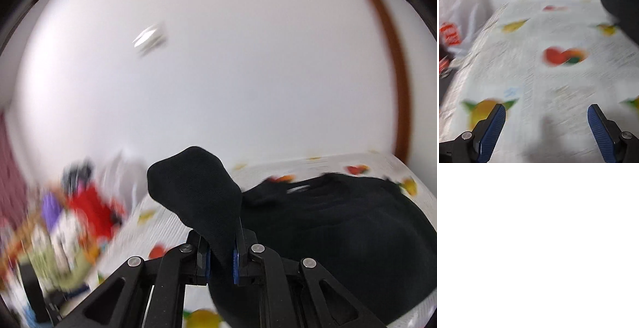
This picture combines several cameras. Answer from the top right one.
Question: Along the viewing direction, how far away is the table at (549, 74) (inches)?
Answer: ~8.8 in

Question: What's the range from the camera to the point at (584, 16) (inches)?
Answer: ~14.2 in

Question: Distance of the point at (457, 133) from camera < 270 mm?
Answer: yes

